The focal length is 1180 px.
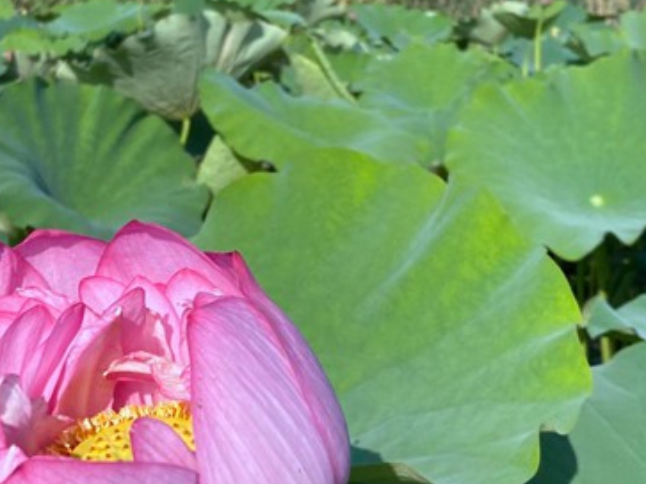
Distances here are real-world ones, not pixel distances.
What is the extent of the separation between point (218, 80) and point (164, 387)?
1.13 meters

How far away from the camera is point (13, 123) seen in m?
1.56

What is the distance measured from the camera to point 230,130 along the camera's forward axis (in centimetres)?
152

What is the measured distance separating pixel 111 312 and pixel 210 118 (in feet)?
3.49

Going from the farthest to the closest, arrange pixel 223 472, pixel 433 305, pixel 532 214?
pixel 532 214 → pixel 433 305 → pixel 223 472

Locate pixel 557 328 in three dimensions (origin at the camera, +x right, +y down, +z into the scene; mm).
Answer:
(123, 45, 635)

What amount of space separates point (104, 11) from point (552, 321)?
3.70 meters

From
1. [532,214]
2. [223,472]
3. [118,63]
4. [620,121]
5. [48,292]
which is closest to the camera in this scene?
[223,472]

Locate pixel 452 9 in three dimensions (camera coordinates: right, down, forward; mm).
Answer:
(942, -1690, 8656)

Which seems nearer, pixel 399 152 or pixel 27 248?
pixel 27 248

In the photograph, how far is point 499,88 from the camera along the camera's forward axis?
1536 mm

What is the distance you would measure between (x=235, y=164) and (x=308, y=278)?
913 millimetres

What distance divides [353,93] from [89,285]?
1.80m

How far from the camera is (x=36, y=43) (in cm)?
299

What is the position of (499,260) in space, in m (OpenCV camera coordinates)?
(0.10, 0.01, 0.70)

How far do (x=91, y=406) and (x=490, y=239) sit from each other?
0.98 ft

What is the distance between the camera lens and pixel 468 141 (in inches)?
56.7

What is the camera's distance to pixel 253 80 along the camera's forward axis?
103 inches

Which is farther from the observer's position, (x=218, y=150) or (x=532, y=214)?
(x=218, y=150)

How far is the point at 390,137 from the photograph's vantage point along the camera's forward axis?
1.43 metres

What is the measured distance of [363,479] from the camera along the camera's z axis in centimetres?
56

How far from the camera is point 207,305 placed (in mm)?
415

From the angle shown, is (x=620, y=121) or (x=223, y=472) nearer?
(x=223, y=472)
